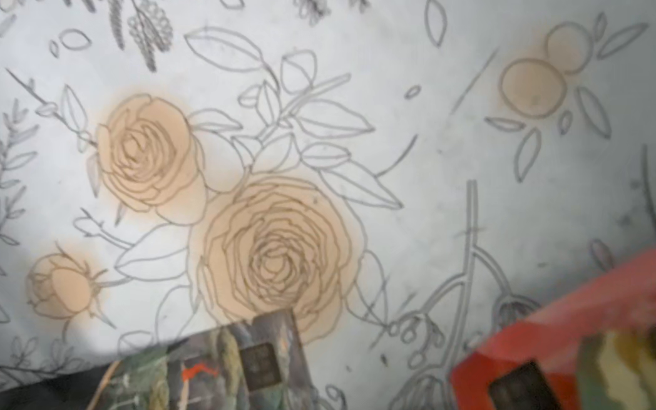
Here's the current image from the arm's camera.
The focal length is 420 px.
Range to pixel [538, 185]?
roughly 9.7 cm
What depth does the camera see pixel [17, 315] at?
roughly 9.9 cm
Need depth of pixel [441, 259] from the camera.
roughly 9.6 cm
